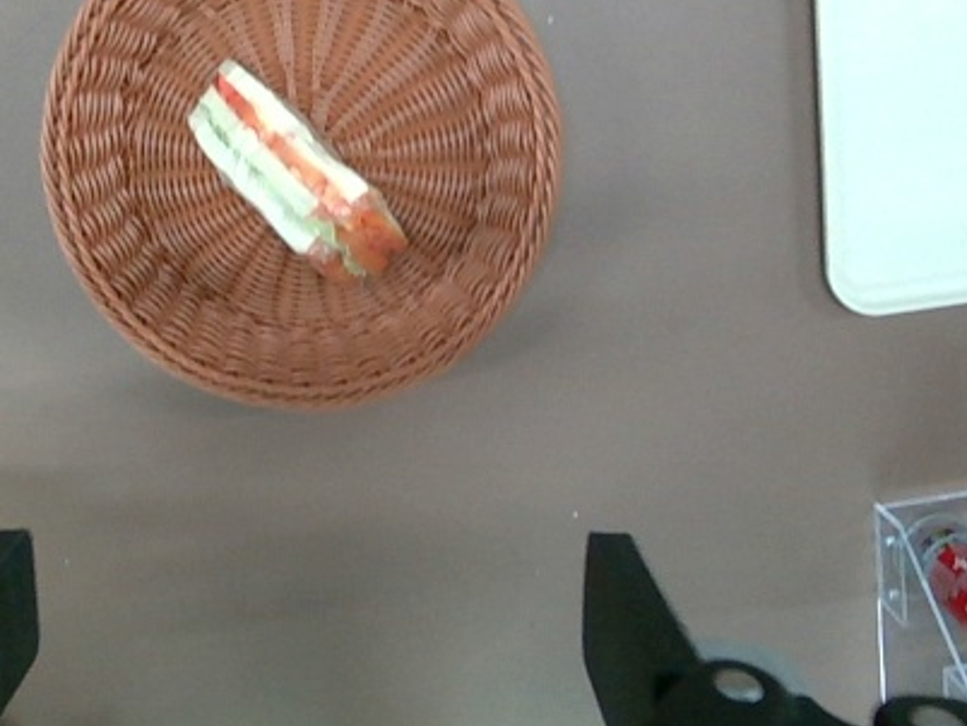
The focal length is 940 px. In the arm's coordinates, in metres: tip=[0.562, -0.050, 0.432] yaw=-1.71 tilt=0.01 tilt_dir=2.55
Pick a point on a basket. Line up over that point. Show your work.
Basket: pixel (131, 224)
Going straight down, the gripper lands at: (363, 238)
Offset right in the image: about -0.144 m
Offset up in the image: about -0.005 m
Image right, in the arm's axes = (cos(yaw), sin(yaw)) = (cos(-1.71), sin(-1.71)) = (-0.139, -0.990)
Image up, in the arm's axes = (-sin(yaw), cos(yaw)) = (0.990, -0.139)
Move = offset right * image right + offset up * image up = -0.144 * (-0.139, -0.990) + (-0.005) * (0.990, -0.139) = (0.015, 0.143) m
Target = tip + move = (0.562, -0.050) + (0.015, 0.143) = (0.577, 0.093) m
Length of the move = sqrt(0.015^2 + 0.143^2) = 0.144 m
Lined up already (within 0.02 m)? 0.144 >= 0.02, so no
